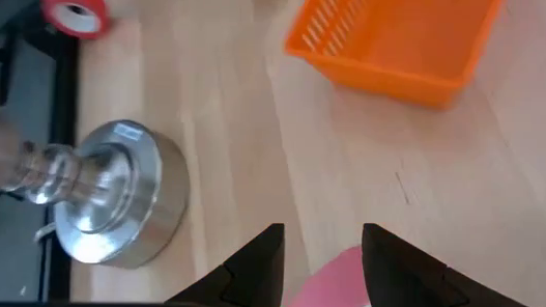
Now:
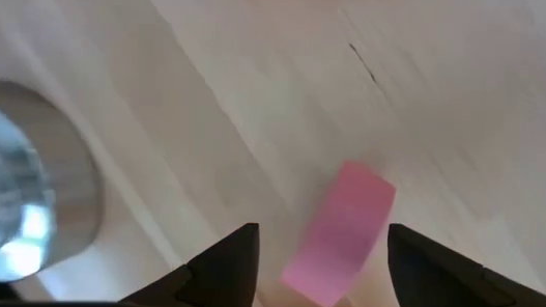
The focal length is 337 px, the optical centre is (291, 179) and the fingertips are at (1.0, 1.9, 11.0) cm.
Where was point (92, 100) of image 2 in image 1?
[209, 166]
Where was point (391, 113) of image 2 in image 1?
[414, 228]
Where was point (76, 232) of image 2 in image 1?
[143, 250]
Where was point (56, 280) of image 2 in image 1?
[104, 284]
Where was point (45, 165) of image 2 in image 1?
[158, 193]
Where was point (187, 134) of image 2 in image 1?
[259, 204]
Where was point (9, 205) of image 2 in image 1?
[122, 209]
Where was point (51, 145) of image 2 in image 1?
[169, 184]
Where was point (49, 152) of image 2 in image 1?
[165, 187]
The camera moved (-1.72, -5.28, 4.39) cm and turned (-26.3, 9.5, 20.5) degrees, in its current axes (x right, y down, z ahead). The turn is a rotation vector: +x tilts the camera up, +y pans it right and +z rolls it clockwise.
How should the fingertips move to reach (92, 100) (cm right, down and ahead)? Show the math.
Match in image 1: (209, 166)
Lens distortion: small
Without the rotation = (209, 166) rotated by (26.3, -9.5, -20.5) degrees = (103, 42)
Shift in y = 42 - 100 = -58 px
Pixels from centre = 42 - 179 = -137 px
Depth = (focal length · move down - pixels from centre · move ahead) / shift = (337 · (-5.28) - (-137) · 4.39) / (-58) = (-1779.36 - (-601.43)) / (-58) = -1177.93 / (-58) = 20.3 cm
Right of the camera ≈ -12.1 cm
Down from the camera ≈ -4.9 cm
Offset = (right, down, depth) - fingertips = (-12.1, -4.9, 20.3) - (1.0, 1.9, 11.0) = (-13.1, -6.8, 9.3) cm
Between the fingers? no
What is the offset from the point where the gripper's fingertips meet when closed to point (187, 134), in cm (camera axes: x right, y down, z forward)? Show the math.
Match in image 1: (259, 204)
Lens distortion: small
Without the rotation = (259, 204) rotated by (26.3, -9.5, -20.5) degrees = (180, 66)
Shift in y = 66 - 134 = -68 px
Pixels from centre = 66 - 179 = -113 px
Depth = (focal length · move down - pixels from centre · move ahead) / shift = (337 · (-5.28) - (-113) · 4.39) / (-68) = (-1779.36 - (-496.07)) / (-68) = -1283.29 / (-68) = 18.9 cm
Right of the camera = (x - centre x) · depth / focal length = (187 - 291) · 18.9 / 337 = -5.8 cm
Down from the camera = (y - centre y) · depth / focal length = (134 - 179) · 18.9 / 337 = -2.5 cm
Offset = (right, down, depth) - fingertips = (-5.8, -2.5, 18.9) - (1.0, 1.9, 11.0) = (-6.8, -4.4, 7.9) cm
Between the fingers? no
